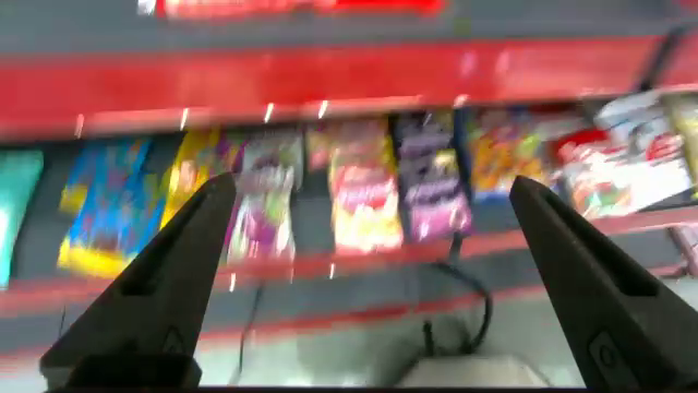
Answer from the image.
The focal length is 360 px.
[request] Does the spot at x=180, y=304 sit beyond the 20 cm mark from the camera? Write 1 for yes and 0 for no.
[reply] 0
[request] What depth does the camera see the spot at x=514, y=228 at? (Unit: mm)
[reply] Roughly 628 mm
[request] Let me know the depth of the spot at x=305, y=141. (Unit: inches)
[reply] Roughly 26.2 in
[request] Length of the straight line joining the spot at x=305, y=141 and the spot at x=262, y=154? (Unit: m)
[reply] Roughly 0.084 m
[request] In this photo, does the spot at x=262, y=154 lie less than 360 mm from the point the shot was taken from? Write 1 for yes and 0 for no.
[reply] 0
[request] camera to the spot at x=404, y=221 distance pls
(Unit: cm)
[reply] Roughly 61.3 cm
